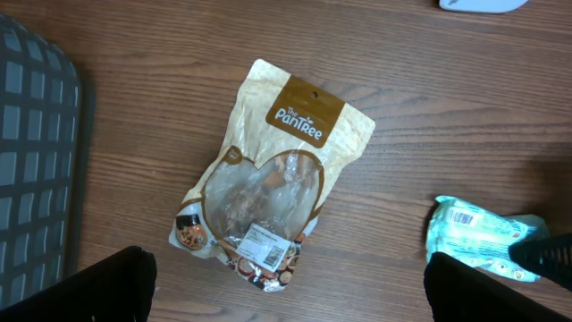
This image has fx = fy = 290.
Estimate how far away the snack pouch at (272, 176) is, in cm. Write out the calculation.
Actual size ≈ 21.8 cm
Endpoints: (227, 266), (317, 88)
Apparent size = √((317 - 227)² + (266 - 88)²) = 199 px
Depth = focal length × actual size / apparent size = 290 × 21.8 / 199 = 31.8 cm
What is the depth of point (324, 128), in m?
0.312
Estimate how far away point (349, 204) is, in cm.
33.9
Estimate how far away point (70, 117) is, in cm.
29.0
